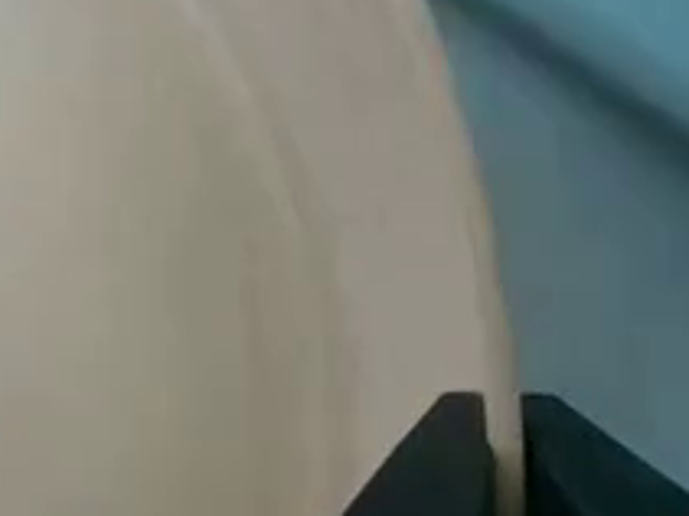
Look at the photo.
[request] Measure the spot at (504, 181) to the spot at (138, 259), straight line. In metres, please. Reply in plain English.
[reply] The distance separating the spot at (504, 181) and the spot at (138, 259) is roughly 0.084 metres.
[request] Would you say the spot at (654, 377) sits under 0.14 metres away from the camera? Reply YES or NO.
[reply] NO
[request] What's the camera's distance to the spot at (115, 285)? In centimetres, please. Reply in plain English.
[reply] Seen from the camera, the spot at (115, 285) lies at a depth of 13.5 centimetres.
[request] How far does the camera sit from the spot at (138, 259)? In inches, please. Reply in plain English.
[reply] From the lens, the spot at (138, 259) is about 5.3 inches away.
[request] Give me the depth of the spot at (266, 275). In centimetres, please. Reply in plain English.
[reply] From where the picture was taken, the spot at (266, 275) is about 13.0 centimetres away.
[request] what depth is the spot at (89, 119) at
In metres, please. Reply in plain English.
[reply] The spot at (89, 119) appears at a camera distance of 0.135 metres.
